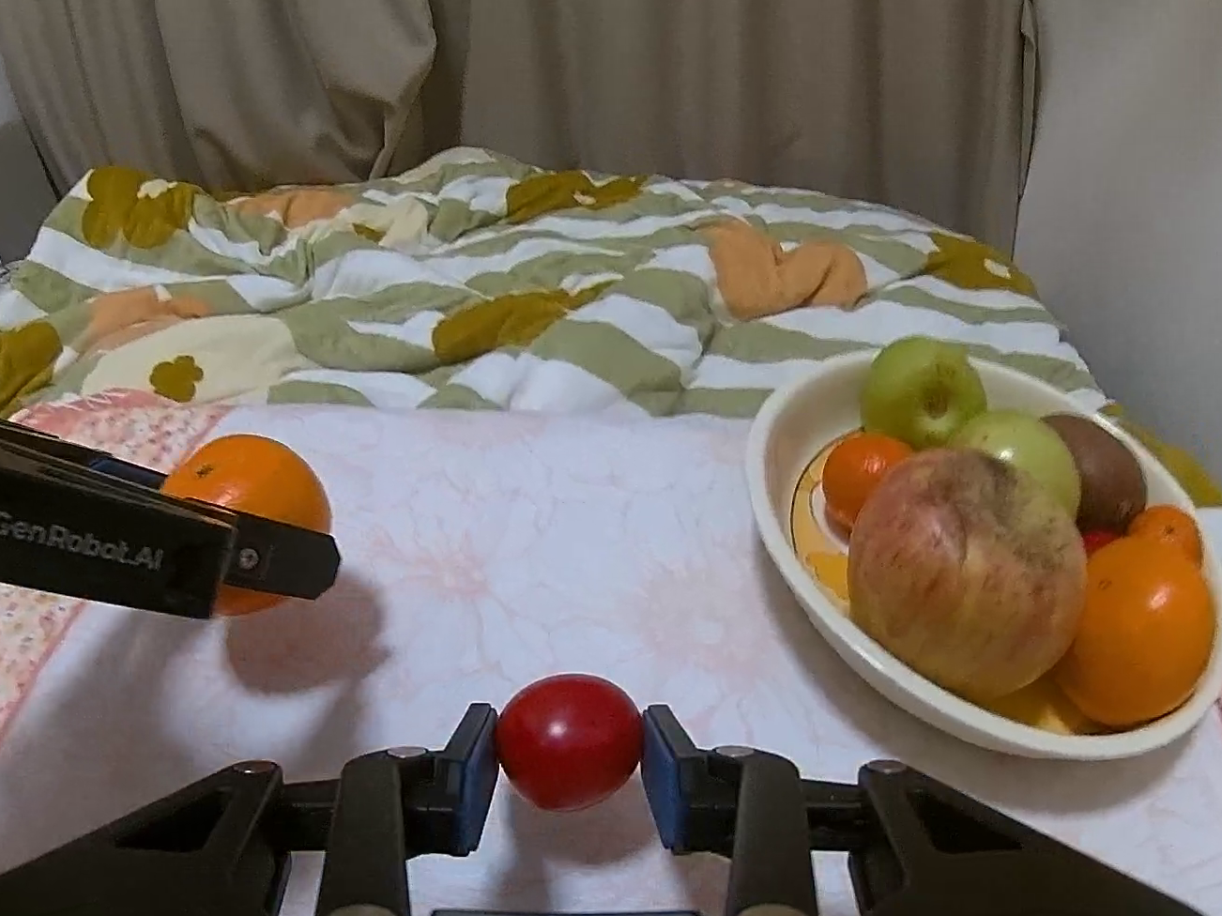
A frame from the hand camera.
The tomato and the kiwi differ in depth, and the closer of them is the tomato.
A gripper closing on the tomato needs an opening of about 1 inch.
Straight-line distance, the tomato at (570, 739) to the tablecloth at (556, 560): 5 inches.
